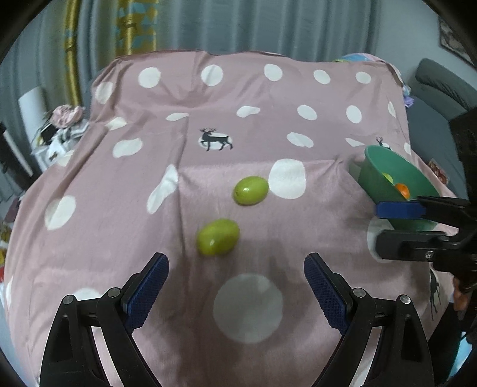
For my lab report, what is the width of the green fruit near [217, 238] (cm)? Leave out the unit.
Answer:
4.4
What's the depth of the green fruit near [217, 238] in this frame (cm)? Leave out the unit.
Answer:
17.2
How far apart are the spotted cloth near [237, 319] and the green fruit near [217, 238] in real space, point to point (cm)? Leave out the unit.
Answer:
8.0
